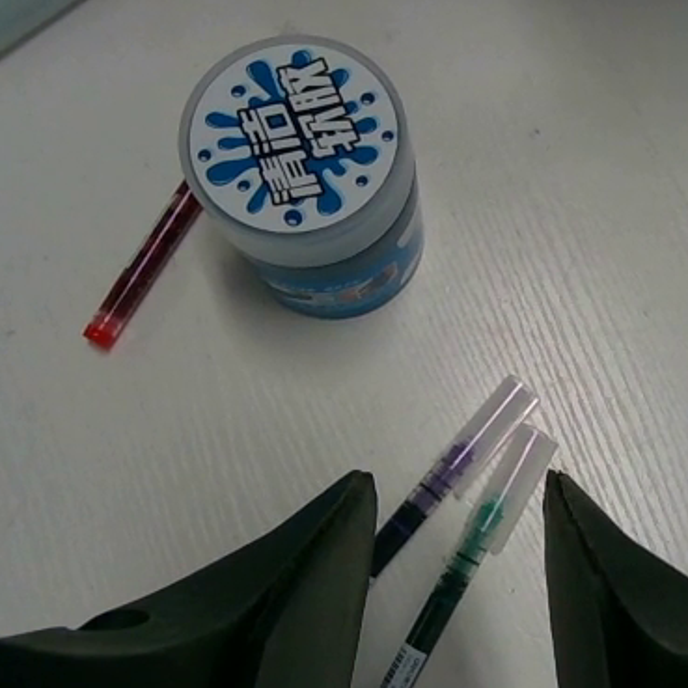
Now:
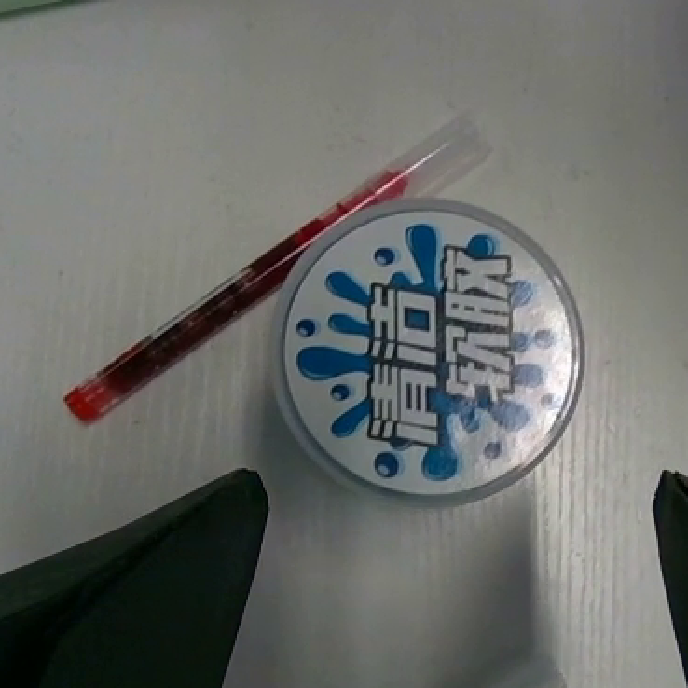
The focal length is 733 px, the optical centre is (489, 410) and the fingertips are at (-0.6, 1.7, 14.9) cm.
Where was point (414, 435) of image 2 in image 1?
[304, 192]
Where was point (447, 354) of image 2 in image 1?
[306, 134]
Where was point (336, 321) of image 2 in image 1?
[223, 143]
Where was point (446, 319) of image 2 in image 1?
[296, 113]
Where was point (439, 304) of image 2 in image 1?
[287, 106]
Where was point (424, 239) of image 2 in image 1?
[260, 70]
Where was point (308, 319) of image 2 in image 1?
[204, 149]
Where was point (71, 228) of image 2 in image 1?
[41, 223]
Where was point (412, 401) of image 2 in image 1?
[294, 172]
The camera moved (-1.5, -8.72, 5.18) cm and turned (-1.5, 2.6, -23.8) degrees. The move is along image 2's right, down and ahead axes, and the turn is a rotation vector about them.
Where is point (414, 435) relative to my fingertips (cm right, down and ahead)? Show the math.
Same point in image 1: (304, 192)
Lens distortion: small
Without the rotation = (304, 192) rotated by (1.5, -2.6, 23.8) degrees = (378, 105)
Shift in y = 105 - 435 = -330 px
Pixels from centre = 105 - 410 = -305 px
Depth = (focal length * move down - pixels from centre * move ahead) / shift = (733 * (-8.72) - (-305) * 5.18) / (-330) = (-6391.76 - (-1579.9)) / (-330) = -4811.86 / (-330) = 14.6 cm
Right of the camera = (x - centre x) * depth / focal length = (414 - 489) * 14.6 / 733 = -1.5 cm
Down from the camera = (y - centre y) * depth / focal length = (435 - 410) * 14.6 / 733 = 0.5 cm
Offset = (right, down, depth) - fingertips = (-1.5, 0.5, 14.6) - (-0.6, 1.7, 14.9) = (-0.9, -1.2, -0.3) cm
Would closing now pinch that exact spot? maybe
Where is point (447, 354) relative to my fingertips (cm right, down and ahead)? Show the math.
Same point in image 1: (306, 134)
Lens distortion: small
Without the rotation = (306, 134) rotated by (1.5, -2.6, 23.8) degrees = (403, 51)
Shift in y = 51 - 354 = -303 px
Pixels from centre = 51 - 410 = -359 px
Depth = (focal length * move down - pixels from centre * move ahead) / shift = (733 * (-8.72) - (-359) * 5.18) / (-303) = (-6391.76 - (-1859.62)) / (-303) = -4532.14 / (-303) = 15.0 cm
Right of the camera = (x - centre x) * depth / focal length = (447 - 489) * 15.0 / 733 = -0.9 cm
Down from the camera = (y - centre y) * depth / focal length = (354 - 410) * 15.0 / 733 = -1.1 cm
Offset = (right, down, depth) - fingertips = (-0.9, -1.1, 15.0) - (-0.6, 1.7, 14.9) = (-0.3, -2.8, 0.1) cm
Would closing now pinch that exact spot? no
